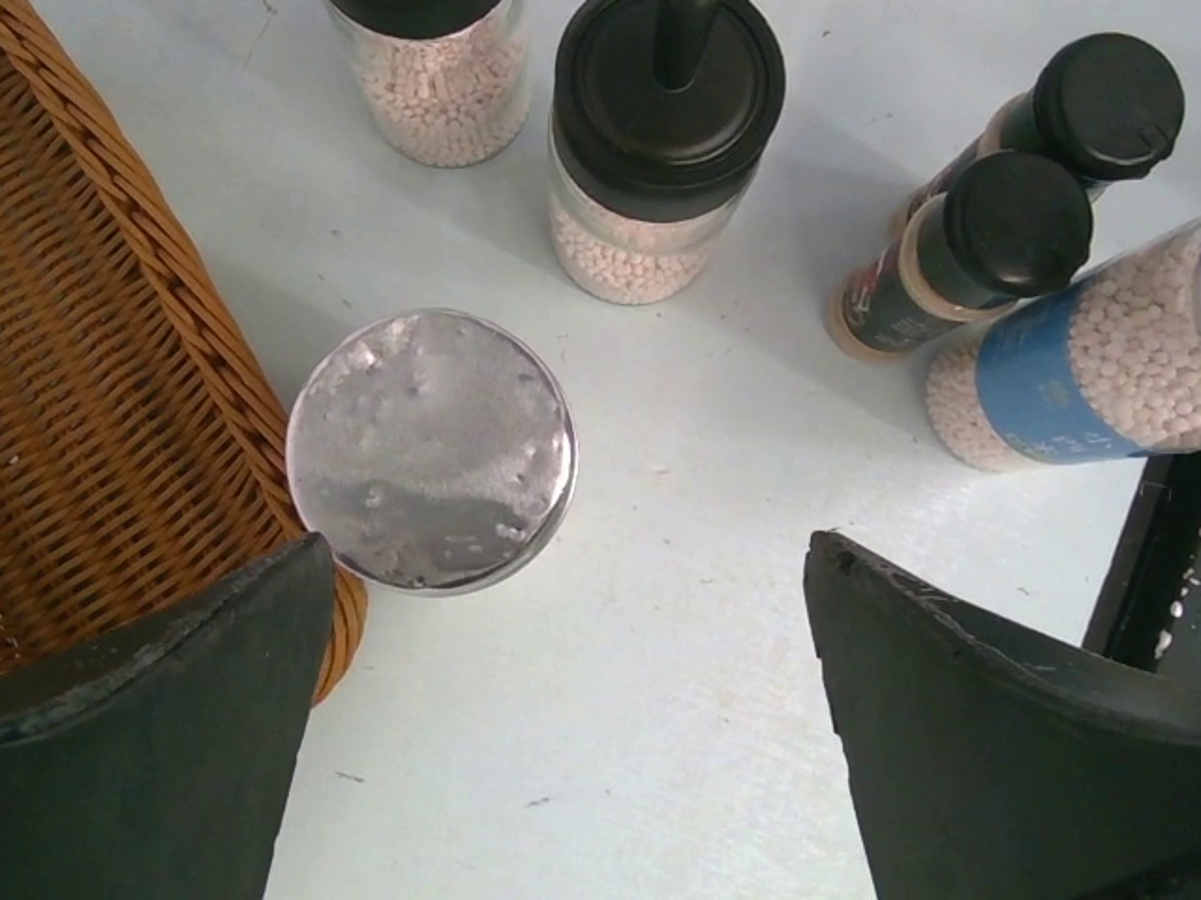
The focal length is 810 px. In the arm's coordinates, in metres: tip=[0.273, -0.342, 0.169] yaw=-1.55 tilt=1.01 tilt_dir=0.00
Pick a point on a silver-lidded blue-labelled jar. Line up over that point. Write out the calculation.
Silver-lidded blue-labelled jar: pixel (1194, 351)
Going straight down, the gripper lands at: (563, 553)
Gap right in the picture ≈ 0.147 m
Gap up in the picture ≈ 0.045 m
Picture right, in the arm's axes = (cos(yaw), sin(yaw)) = (cos(-1.55), sin(-1.55)) = (0.021, -1.000)
Picture up, in the arm's axes = (-sin(yaw), cos(yaw)) = (1.000, 0.021)
Move = gap right × picture right + gap up × picture up = 0.147 × (0.021, -1.000) + 0.045 × (1.000, 0.021) = (0.048, -0.146) m
Target = tip + move = (0.273, -0.342) + (0.048, -0.146) = (0.321, -0.488) m
Length of the move = √(0.048² + (-0.146)²) = 0.154 m
Lined up to begin with (within 0.02 m)? 0.154 ≥ 0.02, so no
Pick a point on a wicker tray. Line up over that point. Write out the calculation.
Wicker tray: pixel (32, 417)
Going straight down, the gripper lands at: (563, 553)
Gap right in the picture ≈ -0.197 m
Gap up in the picture ≈ 0.052 m
Picture right, in the arm's axes = (cos(yaw), sin(yaw)) = (cos(-1.55), sin(-1.55)) = (0.021, -1.000)
Picture up, in the arm's axes = (-sin(yaw), cos(yaw)) = (1.000, 0.021)
Move = gap right × picture right + gap up × picture up = -0.197 × (0.021, -1.000) + 0.052 × (1.000, 0.021) = (0.048, 0.198) m
Target = tip + move = (0.273, -0.342) + (0.048, 0.198) = (0.321, -0.144) m
Length of the move = √(0.048² + 0.198²) = 0.204 m
Lined up to begin with (within 0.02 m)? 0.204 ≥ 0.02, so no
